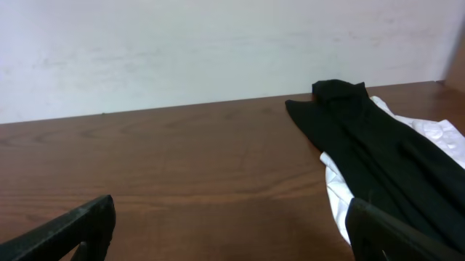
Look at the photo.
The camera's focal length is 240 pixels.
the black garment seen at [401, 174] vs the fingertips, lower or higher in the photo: higher
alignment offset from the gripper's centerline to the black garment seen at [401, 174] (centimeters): right 21.6 / down 10.4
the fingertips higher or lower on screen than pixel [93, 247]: higher
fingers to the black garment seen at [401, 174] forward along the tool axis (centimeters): 17.6
